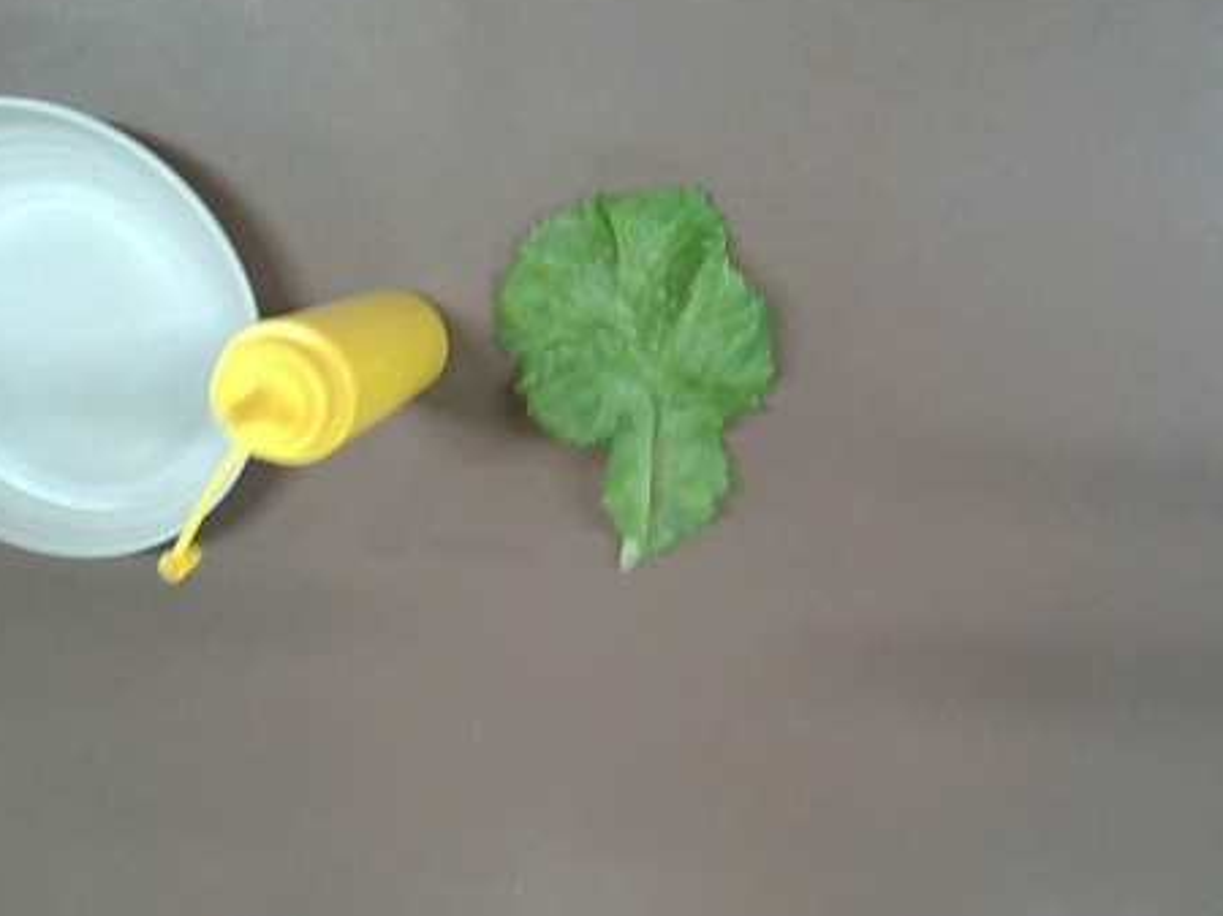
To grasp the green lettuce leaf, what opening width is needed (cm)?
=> 11.1
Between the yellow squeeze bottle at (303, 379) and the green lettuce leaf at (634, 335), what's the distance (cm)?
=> 16.2
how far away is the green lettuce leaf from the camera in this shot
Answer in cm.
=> 45.7
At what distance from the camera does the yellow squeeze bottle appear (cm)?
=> 33.6
